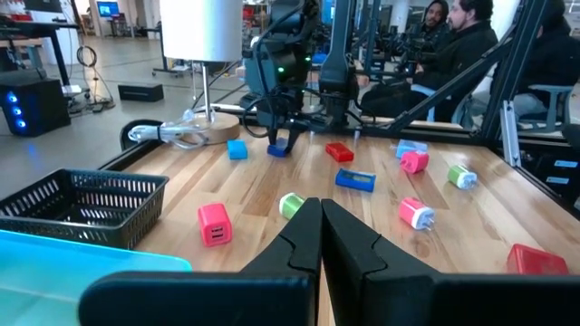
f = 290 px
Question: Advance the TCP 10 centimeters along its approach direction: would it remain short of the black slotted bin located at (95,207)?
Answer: Yes.

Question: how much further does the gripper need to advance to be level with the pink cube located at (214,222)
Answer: The pink cube located at (214,222): 0.197 meters.

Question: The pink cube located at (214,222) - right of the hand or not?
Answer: No.

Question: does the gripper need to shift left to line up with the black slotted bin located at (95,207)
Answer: Yes.

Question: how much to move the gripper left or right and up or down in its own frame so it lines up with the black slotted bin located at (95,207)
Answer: Move the gripper 0.278 meters left and 0.134 meters down.

